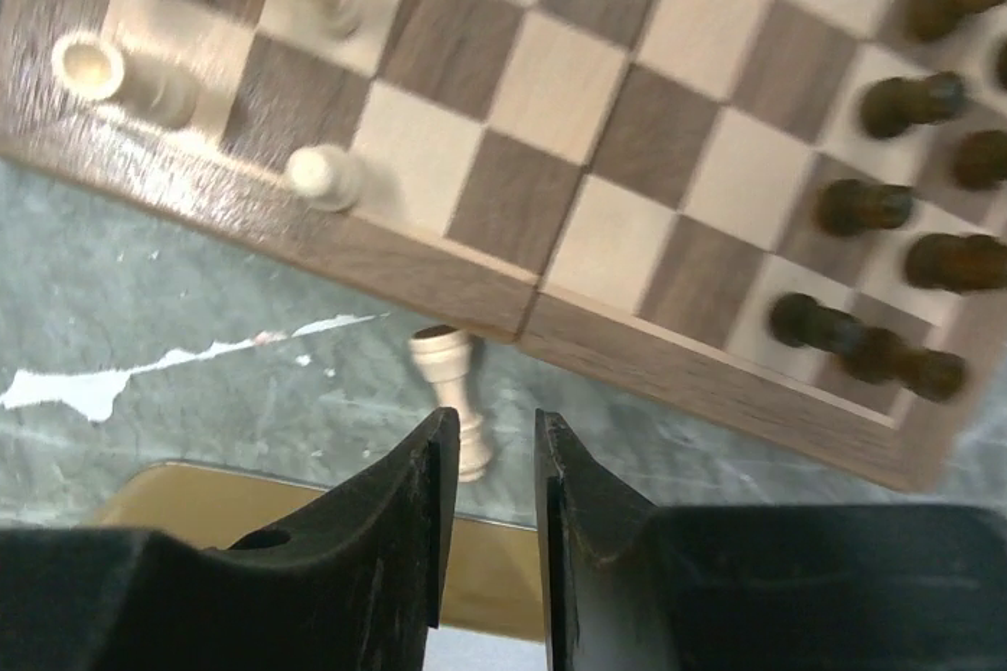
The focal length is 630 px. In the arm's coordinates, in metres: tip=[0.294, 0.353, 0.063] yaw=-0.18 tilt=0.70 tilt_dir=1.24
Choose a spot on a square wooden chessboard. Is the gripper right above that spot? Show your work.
Square wooden chessboard: pixel (600, 143)
Going straight down, the gripper lands at: (484, 372)
Offset right in the image ≈ 0.031 m
Offset up in the image ≈ 0.067 m
Image right, in the arm's axes = (cos(yaw), sin(yaw)) = (cos(-0.18), sin(-0.18)) = (0.984, -0.179)
Image up, in the arm's axes = (-sin(yaw), cos(yaw)) = (0.179, 0.984)
Move = offset right * image right + offset up * image up = 0.031 * (0.984, -0.179) + 0.067 * (0.179, 0.984) = (0.042, 0.060) m
New position = tip + move = (0.294, 0.353) + (0.042, 0.060) = (0.336, 0.413) m
Distance to move = sqrt(0.042^2 + 0.060^2) = 0.073 m
Lined up (within 0.02 m)? 0.073 >= 0.02, so no
